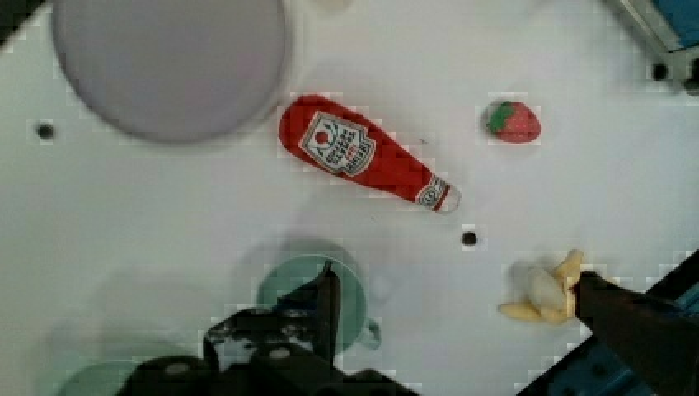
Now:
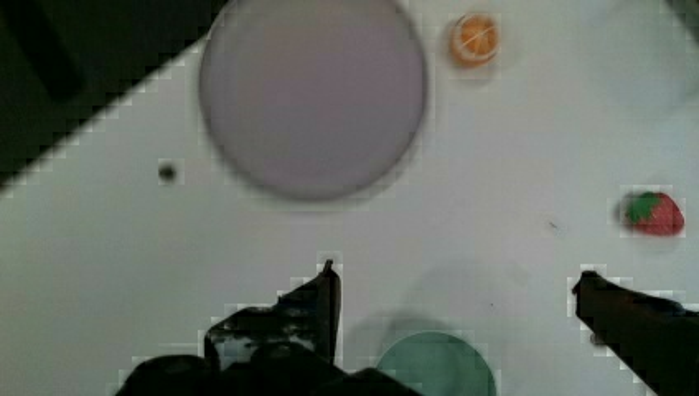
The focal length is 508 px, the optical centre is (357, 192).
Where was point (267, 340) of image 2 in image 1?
on the gripper
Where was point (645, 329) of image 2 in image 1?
on the gripper
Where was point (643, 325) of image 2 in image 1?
on the gripper
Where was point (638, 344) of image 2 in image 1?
on the gripper
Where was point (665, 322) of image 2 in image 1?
on the gripper
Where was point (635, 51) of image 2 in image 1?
out of view
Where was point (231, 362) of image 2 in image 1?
on the gripper
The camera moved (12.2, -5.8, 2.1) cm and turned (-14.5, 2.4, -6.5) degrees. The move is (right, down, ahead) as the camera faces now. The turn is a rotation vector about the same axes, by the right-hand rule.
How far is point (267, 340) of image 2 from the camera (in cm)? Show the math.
In image 1: it moves with the camera, so can't triangulate
Depth by eye ≈ 10.8 cm
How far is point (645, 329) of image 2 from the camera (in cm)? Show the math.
In image 1: it moves with the camera, so can't triangulate
Depth by eye ≈ 13.3 cm
